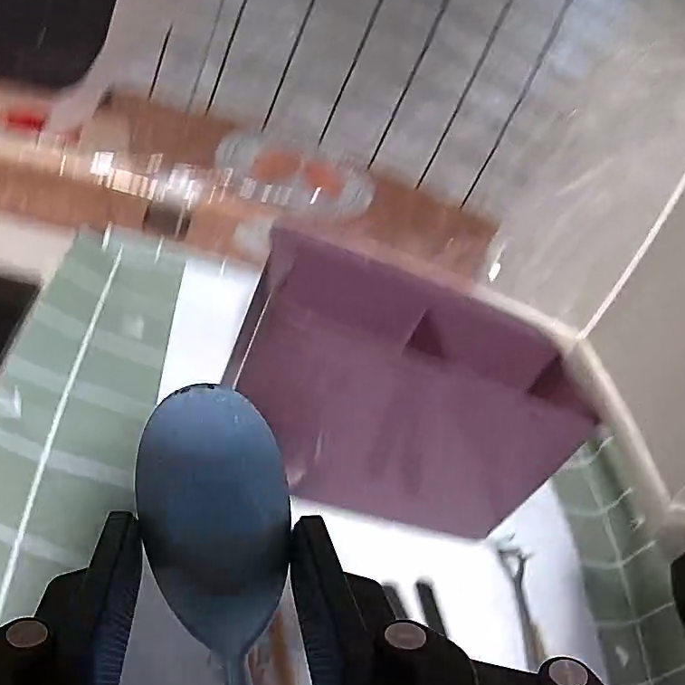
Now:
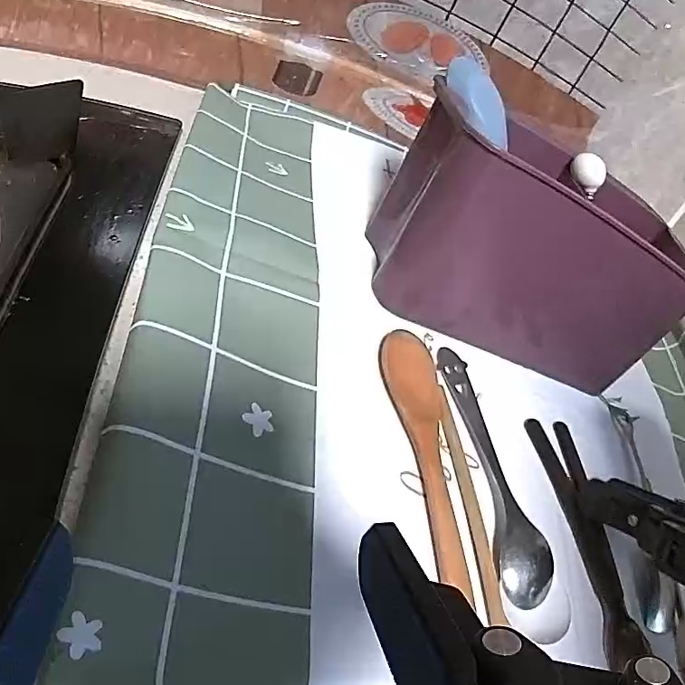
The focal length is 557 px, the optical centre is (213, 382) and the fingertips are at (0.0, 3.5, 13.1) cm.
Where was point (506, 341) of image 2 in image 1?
[373, 496]
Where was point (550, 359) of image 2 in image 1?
[426, 508]
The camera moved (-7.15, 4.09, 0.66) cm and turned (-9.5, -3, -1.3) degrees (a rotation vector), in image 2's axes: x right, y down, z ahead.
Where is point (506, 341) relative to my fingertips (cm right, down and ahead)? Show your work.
Match in image 1: (373, 496)
Lens distortion: too large to triangulate
Depth by eye ≈ 27.5 cm
Right of the camera ≈ 16.1 cm
Down from the camera ≈ -2.3 cm
From the fingertips = (right, down, depth) − fingertips = (16.1, -2.3, 27.5) − (0.0, 3.5, 13.1) = (16.1, -5.8, 14.4) cm
Between the fingers? no
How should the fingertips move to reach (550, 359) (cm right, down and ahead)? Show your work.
Match in image 1: (426, 508)
Lens distortion: too large to triangulate
Depth by eye ≈ 27.9 cm
Right of the camera ≈ 19.5 cm
Down from the camera ≈ -1.3 cm
From the fingertips = (right, down, depth) − fingertips = (19.5, -1.3, 27.9) − (0.0, 3.5, 13.1) = (19.5, -4.8, 14.8) cm
Between the fingers? no
